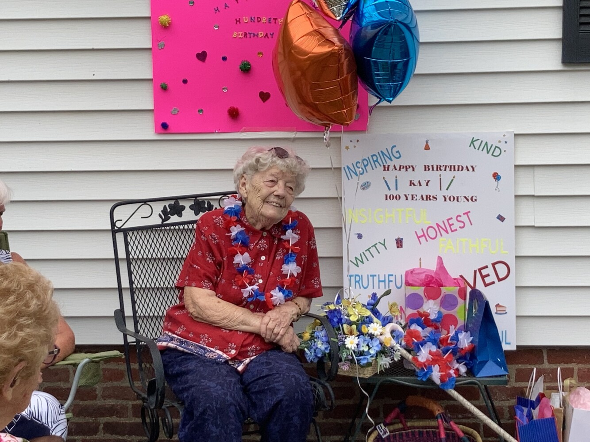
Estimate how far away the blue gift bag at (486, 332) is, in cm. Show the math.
Opposite edges: (471, 289), (490, 376)
Real size ≈ 36.8 cm
Apparent size = √((490 - 471)² + (376 - 289)²) = 89 px
Focal length ≈ 660 px
Distance = focal length · real size / apparent size = 660 · 36.8 / 89 = 272.9 cm
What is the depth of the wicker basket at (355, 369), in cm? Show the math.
Opposite edges: (337, 370), (377, 369)
Real size ≈ 16.2 cm
Apparent size = √((377 - 337)² + (370 - 369)²) = 40 px
Distance = focal length · real size / apparent size = 660 · 16.2 / 40 = 267.3 cm
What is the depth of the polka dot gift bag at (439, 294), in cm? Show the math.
Opposite edges: (441, 257), (441, 330)
Real size ≈ 33.0 cm
Apparent size = 330 - 257 = 73 px
Distance = focal length · real size / apparent size = 660 · 33.0 / 73 = 298.4 cm
